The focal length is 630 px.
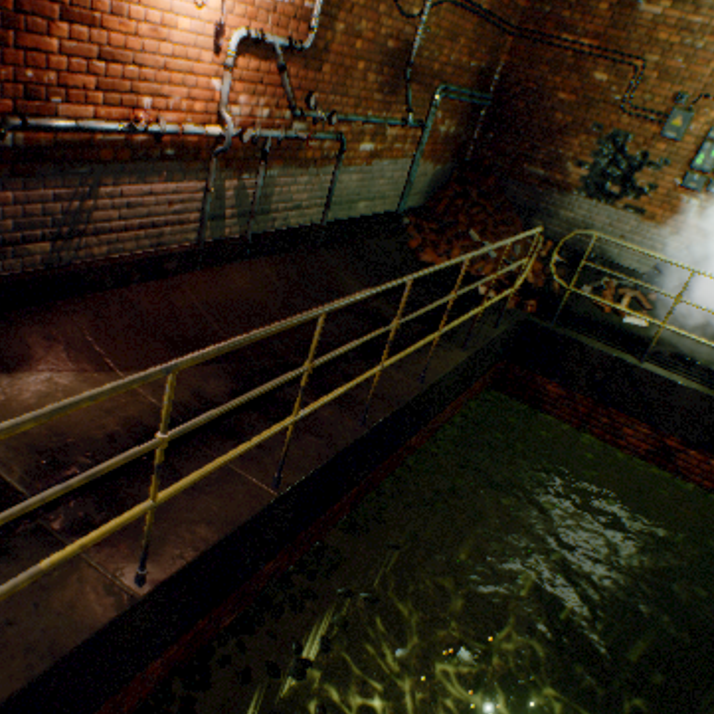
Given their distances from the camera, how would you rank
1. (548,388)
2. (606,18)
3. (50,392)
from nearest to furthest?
1. (50,392)
2. (548,388)
3. (606,18)

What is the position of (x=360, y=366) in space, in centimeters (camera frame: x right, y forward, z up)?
(1, 626, -13)

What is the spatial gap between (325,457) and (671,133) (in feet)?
26.2

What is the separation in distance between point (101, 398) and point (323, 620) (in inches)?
238

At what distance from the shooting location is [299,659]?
438cm

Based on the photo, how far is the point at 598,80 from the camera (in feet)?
33.8

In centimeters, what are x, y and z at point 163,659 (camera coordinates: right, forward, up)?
(-124, 374, -193)

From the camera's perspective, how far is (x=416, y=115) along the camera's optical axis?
9002 millimetres

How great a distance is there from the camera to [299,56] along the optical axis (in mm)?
6217

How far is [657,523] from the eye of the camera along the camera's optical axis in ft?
30.0

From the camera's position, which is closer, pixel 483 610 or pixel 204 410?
pixel 204 410

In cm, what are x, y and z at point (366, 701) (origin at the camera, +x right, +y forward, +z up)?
(12, 821, -471)

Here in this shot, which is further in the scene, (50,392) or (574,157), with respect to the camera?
(574,157)

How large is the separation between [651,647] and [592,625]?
0.84m

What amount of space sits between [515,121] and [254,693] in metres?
9.37

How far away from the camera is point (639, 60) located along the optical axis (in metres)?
10.0

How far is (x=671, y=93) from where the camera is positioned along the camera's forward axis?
995 cm

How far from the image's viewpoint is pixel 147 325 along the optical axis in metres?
5.08

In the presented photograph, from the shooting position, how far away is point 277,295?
259 inches

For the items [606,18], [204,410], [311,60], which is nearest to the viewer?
[204,410]

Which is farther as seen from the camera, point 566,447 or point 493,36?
point 493,36

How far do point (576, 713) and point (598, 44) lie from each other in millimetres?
9855

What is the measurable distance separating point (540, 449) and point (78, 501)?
24.8ft
